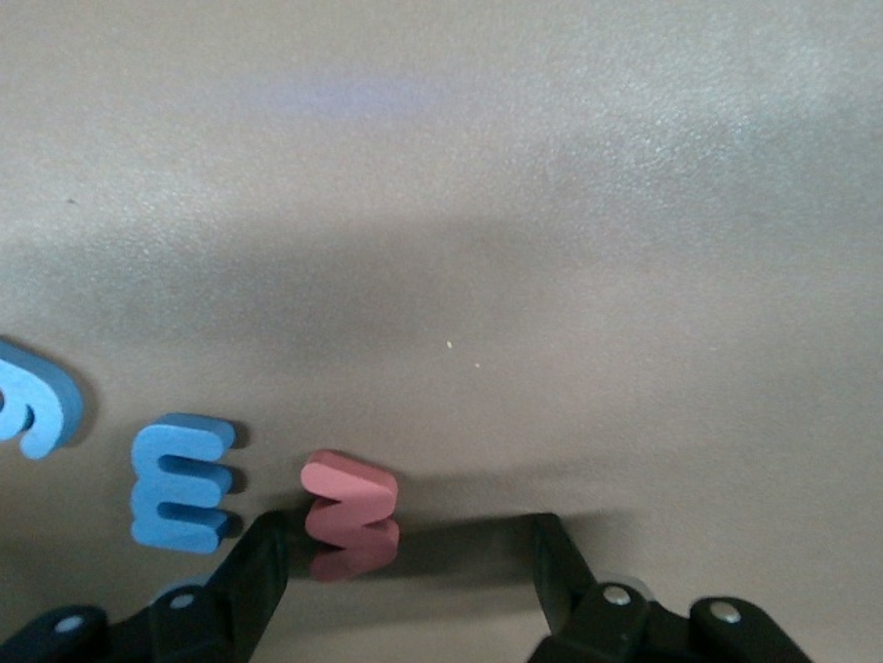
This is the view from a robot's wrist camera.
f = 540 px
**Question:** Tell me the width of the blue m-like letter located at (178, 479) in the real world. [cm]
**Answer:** Around 2.5 cm across.

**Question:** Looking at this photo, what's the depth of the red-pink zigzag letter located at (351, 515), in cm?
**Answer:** I'd say 14.1 cm.

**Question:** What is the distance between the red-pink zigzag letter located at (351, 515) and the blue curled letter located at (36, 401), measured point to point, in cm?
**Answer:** Just about 8.6 cm.

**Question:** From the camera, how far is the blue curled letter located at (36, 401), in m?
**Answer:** Close to 0.136 m.

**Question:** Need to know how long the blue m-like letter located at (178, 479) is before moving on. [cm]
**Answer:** Estimated 3.8 cm.

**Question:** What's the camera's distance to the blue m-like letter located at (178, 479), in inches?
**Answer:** Roughly 5.5 in.

